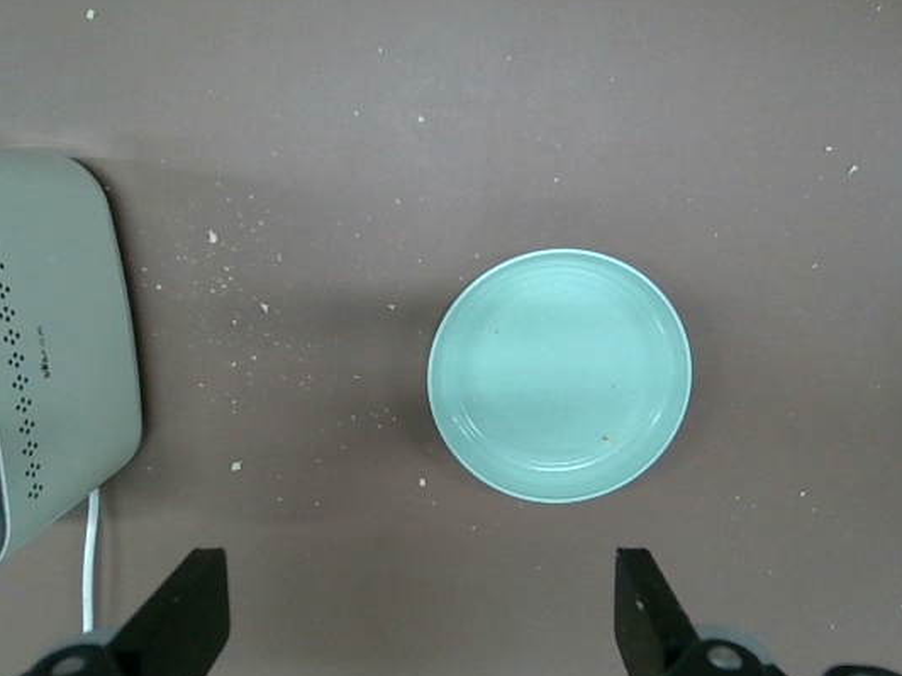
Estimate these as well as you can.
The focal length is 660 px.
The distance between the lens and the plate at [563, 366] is 51.0 cm.
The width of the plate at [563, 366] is 19.9 cm.
